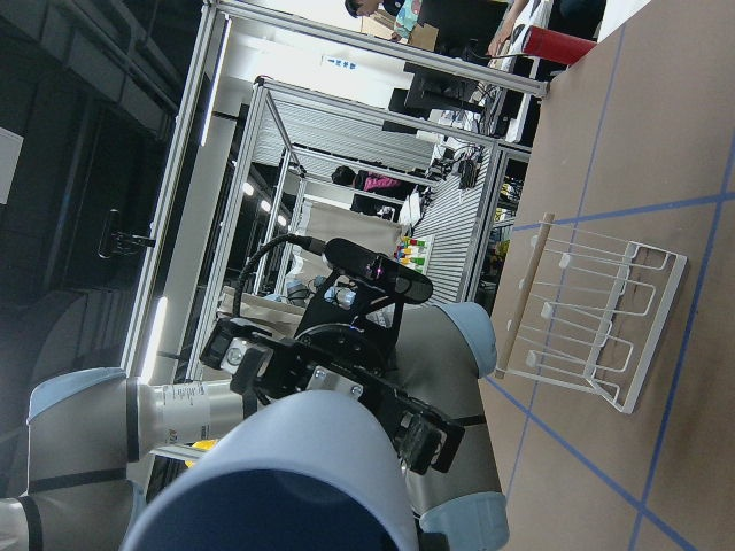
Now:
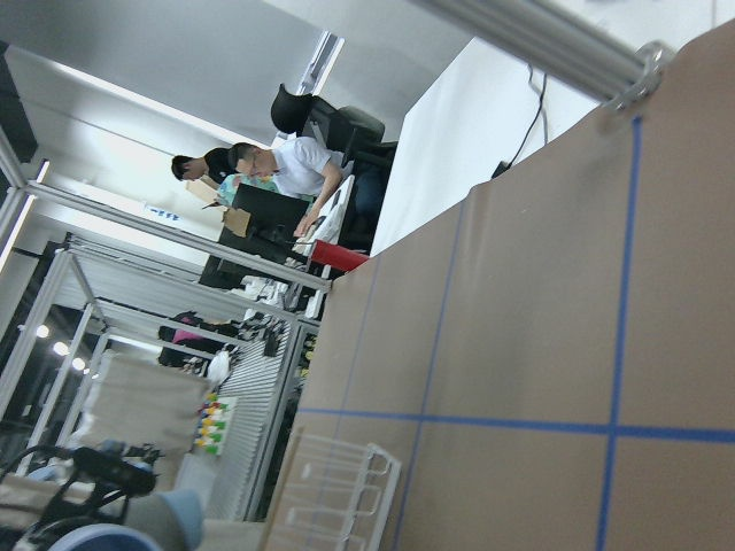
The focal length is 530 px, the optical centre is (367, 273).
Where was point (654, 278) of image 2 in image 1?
out of view
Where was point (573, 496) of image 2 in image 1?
out of view
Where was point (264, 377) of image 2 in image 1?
[463, 209]
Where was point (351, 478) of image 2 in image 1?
[601, 285]
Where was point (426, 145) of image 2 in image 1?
out of view
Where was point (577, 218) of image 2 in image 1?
out of view
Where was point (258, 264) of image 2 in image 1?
[460, 68]
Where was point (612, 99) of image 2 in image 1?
out of view
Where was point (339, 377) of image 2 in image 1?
[570, 182]
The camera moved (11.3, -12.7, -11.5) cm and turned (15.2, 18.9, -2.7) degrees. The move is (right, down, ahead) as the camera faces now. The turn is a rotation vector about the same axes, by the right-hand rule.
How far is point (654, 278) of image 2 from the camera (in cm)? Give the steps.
Same point in image 1: out of view, so can't triangulate
Depth ≈ 52.3 cm
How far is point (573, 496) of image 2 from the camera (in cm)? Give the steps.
Same point in image 1: out of view, so can't triangulate
Depth ≈ 53.0 cm
